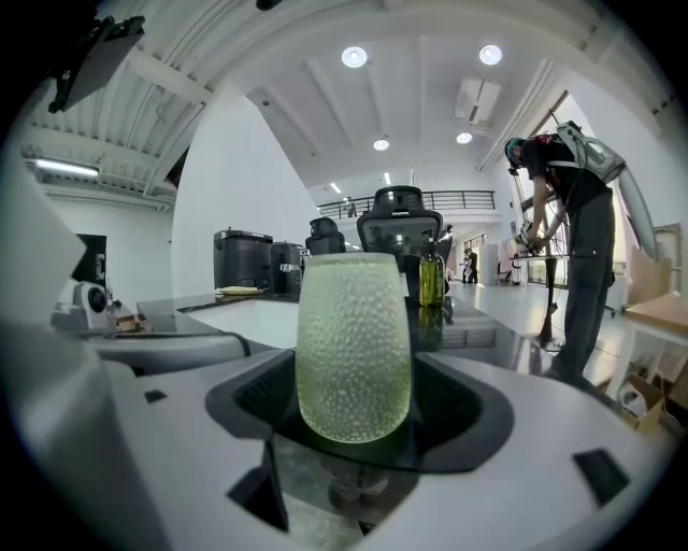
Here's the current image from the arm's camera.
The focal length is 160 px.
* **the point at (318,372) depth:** 7.3 cm
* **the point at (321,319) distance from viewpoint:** 7.5 cm
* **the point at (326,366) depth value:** 7.2 cm
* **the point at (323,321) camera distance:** 7.5 cm
